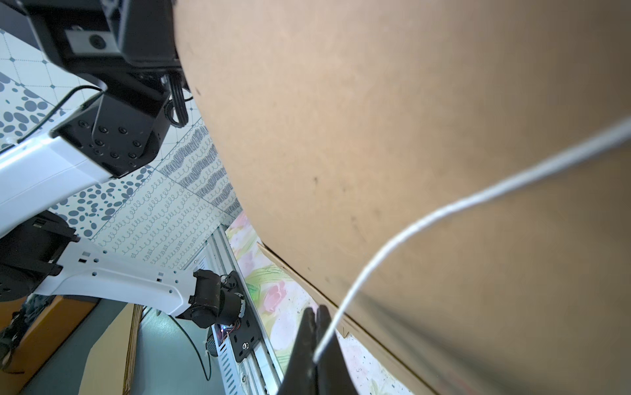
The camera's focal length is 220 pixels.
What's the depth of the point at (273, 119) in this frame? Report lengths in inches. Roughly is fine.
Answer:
approx. 3 inches
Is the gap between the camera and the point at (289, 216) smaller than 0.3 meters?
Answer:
yes
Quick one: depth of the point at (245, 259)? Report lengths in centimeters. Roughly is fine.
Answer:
approx. 61 centimeters
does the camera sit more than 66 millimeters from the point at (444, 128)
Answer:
no
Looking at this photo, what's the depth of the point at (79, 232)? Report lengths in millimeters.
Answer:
approx. 558 millimeters
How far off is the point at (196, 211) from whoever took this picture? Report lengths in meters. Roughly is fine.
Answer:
approx. 0.70 meters
